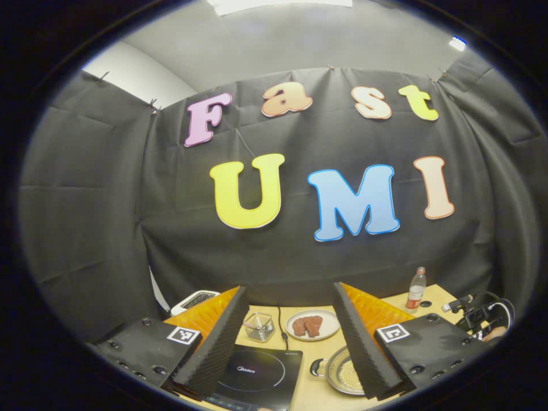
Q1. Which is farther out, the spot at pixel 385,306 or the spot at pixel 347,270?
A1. The spot at pixel 347,270, I'd say.

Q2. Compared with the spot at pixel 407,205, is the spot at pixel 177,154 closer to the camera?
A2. no

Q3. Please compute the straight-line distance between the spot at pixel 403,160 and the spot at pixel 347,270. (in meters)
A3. Close to 0.656 meters.

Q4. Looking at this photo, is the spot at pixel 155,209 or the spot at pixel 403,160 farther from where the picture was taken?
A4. The spot at pixel 155,209, by depth.

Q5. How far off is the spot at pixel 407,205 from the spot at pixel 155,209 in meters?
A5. Estimated: 1.357 meters.

